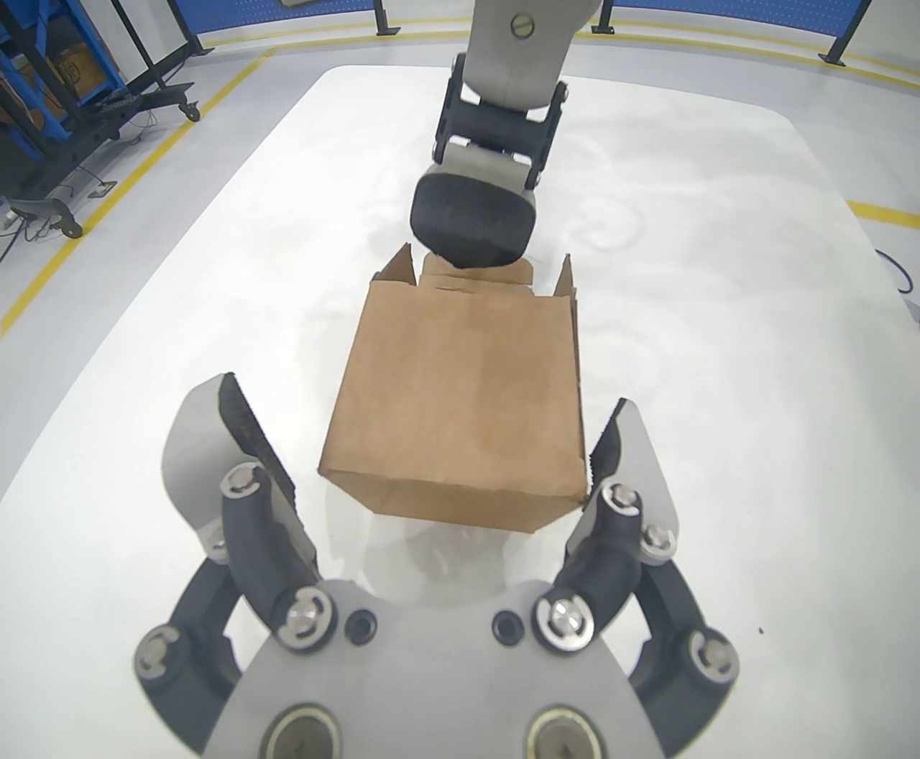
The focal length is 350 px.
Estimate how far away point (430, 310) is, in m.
0.130
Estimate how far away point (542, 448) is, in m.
0.106
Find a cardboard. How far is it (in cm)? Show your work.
Position in the image: (458, 412)
Edges: (343, 378), (579, 398)
Size in pixels = sqrt((579 - 343)**2 + (398 - 378)**2) = 237 px
Physical size ~ 7.8 cm
Depth = focal length * physical size / size in pixels = 350 * 7.8 / 237 = 11.5 cm
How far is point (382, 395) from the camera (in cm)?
10.9
